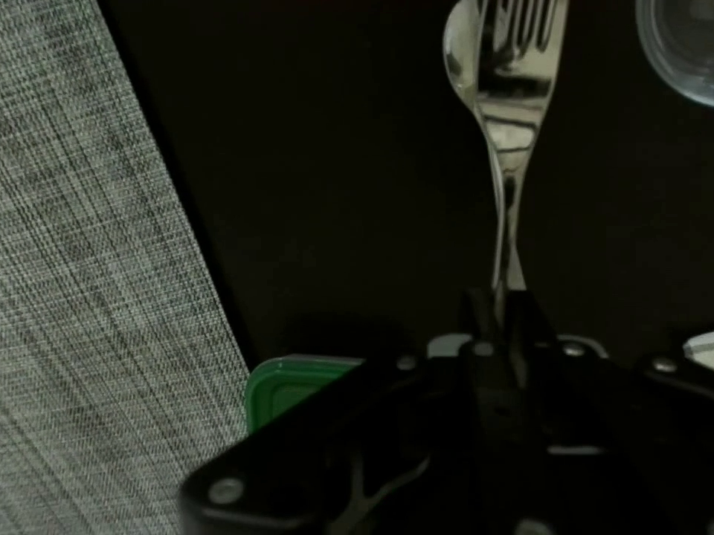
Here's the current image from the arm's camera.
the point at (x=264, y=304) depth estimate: 329 mm.
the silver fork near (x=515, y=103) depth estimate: 148 mm.
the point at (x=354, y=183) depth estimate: 292 mm.
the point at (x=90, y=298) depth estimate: 330 mm.
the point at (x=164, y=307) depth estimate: 327 mm.
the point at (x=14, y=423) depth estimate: 380 mm.
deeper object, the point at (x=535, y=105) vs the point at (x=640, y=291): The point at (x=640, y=291).
